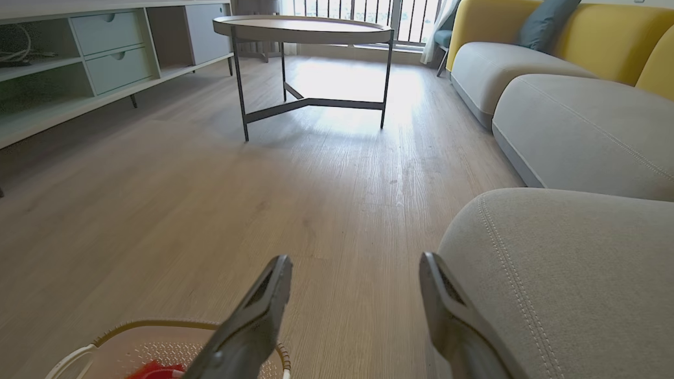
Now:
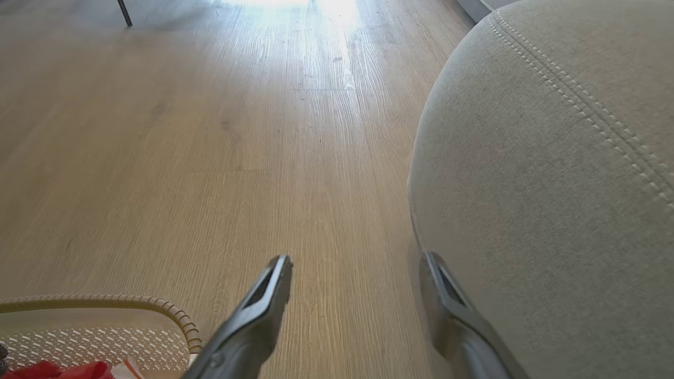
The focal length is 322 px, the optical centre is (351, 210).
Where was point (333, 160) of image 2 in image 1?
[379, 259]
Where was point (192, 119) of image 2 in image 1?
[283, 215]
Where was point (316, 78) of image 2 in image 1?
[375, 195]
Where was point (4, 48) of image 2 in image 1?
[159, 146]
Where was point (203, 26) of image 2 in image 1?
[299, 147]
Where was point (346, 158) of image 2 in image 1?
[389, 259]
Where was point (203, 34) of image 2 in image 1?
[297, 153]
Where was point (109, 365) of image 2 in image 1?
hidden
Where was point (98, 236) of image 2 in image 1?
[211, 289]
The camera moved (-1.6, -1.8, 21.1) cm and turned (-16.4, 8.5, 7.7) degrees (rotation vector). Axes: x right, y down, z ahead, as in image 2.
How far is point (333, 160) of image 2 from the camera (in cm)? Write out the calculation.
In image 1: (379, 259)
Lens distortion: small
With the camera's turn undone = (379, 259) rotated by (16.4, -8.5, -7.7) degrees = (331, 165)
Parallax in y = 165 − 160 = 5 px, too small to triangulate
Depth ≈ 63.0 cm
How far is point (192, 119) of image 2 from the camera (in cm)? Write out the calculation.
In image 1: (283, 215)
Lens distortion: small
With the camera's turn undone = (283, 215) rotated by (16.4, -8.5, -7.7) degrees = (223, 132)
Parallax in x = 223 − 192 = 31 px
Pixels from centre = 223 − 351 = -128 px
Depth = (focal length × move right − pixels from centre × move ahead) / parallax = (322 × (-1.6) − (-128) × 21.1) / 31 = (-515.2 − (-2700.8)) / 31 = 2185.6 / 31 = 70.5 cm
